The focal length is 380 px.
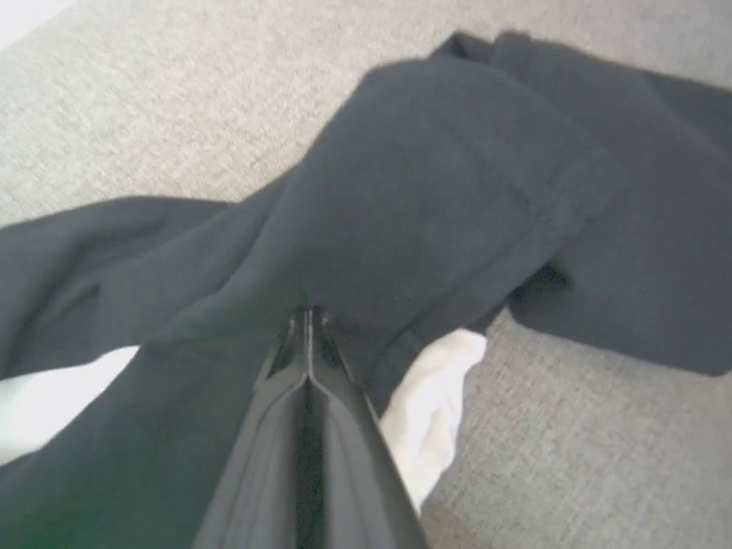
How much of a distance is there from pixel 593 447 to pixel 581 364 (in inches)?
1.00

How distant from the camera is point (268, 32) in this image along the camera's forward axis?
0.583 ft

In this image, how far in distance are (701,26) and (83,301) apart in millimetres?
336

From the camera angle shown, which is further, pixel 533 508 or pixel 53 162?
pixel 53 162

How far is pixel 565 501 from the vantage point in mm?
117

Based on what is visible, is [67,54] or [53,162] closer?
[53,162]

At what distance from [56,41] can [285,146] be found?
0.157m

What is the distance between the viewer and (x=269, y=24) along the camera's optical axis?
180mm

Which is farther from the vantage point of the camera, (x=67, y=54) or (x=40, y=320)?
(x=67, y=54)

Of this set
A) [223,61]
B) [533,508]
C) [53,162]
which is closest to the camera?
[533,508]

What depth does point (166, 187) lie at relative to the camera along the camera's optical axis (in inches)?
5.34

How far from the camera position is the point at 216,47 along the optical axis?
0.171m

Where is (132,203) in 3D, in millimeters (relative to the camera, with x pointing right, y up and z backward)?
(-87, 26, -131)

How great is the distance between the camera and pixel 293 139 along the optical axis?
0.149 meters

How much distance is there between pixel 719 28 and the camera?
0.712ft

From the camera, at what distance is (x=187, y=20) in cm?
18.1

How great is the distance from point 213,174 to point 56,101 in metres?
0.095

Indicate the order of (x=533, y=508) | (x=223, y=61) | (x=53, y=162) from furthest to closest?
(x=223, y=61) > (x=53, y=162) > (x=533, y=508)

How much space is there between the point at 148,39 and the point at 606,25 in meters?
0.237

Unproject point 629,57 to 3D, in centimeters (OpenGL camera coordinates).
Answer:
(13.0, 10.7, -19.3)

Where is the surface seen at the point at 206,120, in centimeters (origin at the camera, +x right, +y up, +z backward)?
(-6.8, 6.6, -15.1)

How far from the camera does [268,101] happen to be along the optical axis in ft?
0.516
